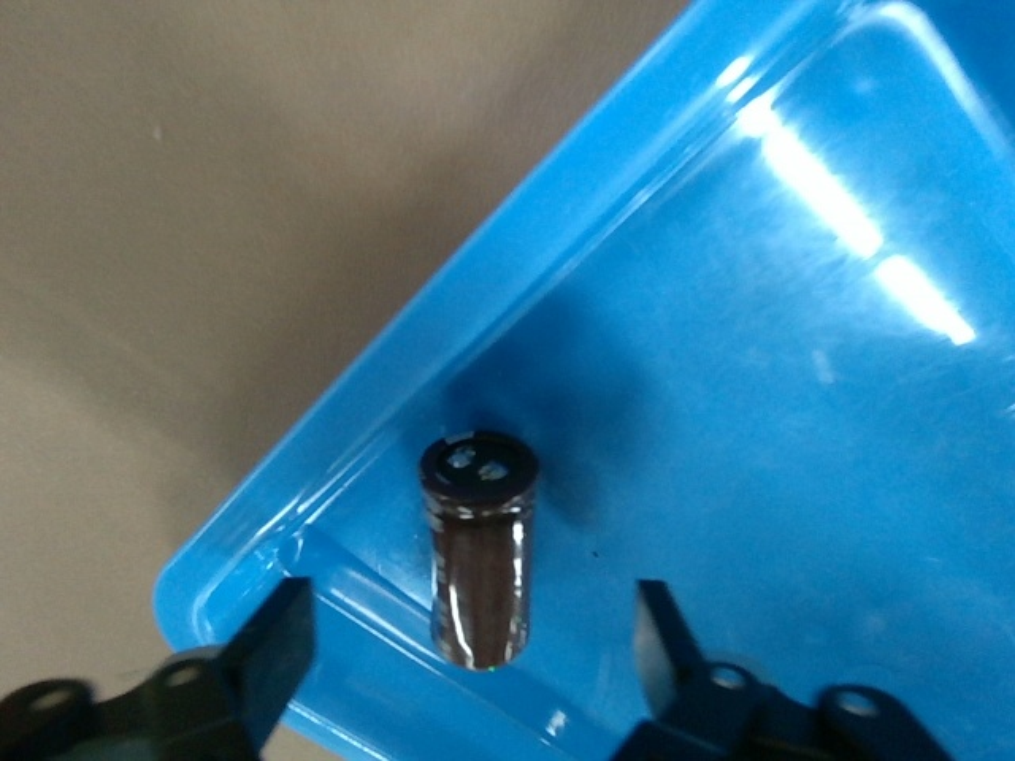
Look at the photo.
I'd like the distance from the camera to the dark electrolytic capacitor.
approx. 14.8 cm
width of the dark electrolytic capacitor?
approx. 2.4 cm
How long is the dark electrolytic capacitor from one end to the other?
approx. 6.6 cm
